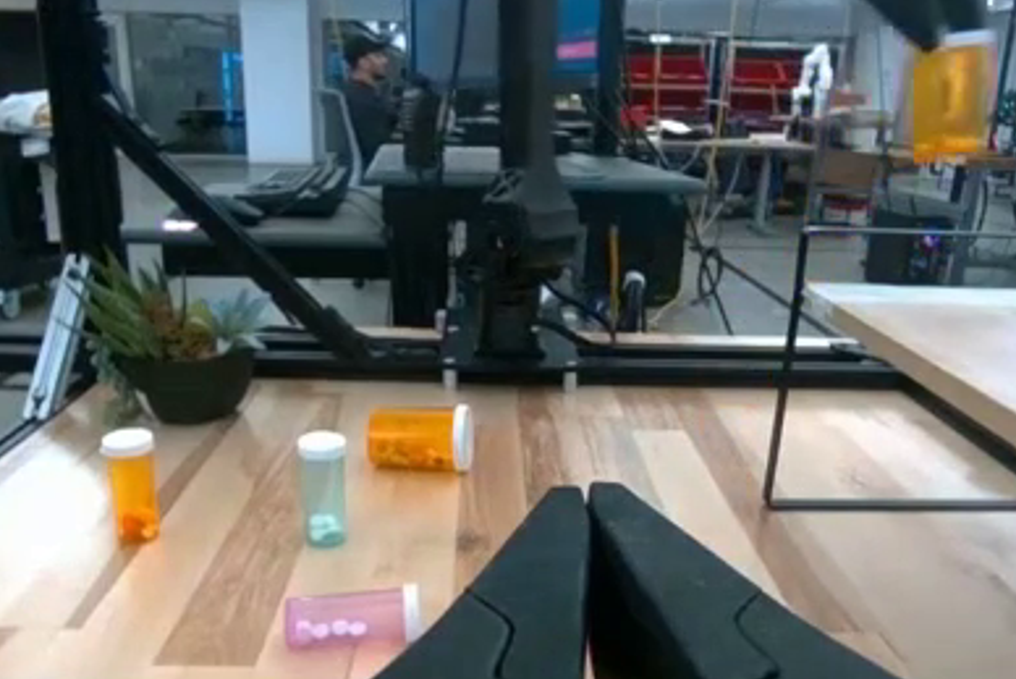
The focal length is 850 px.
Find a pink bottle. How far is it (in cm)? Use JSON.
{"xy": [365, 617], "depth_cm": 42.8}
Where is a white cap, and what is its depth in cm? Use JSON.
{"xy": [132, 441], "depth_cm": 50.4}
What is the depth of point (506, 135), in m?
0.722
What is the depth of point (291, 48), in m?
3.760
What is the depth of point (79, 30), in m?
0.663
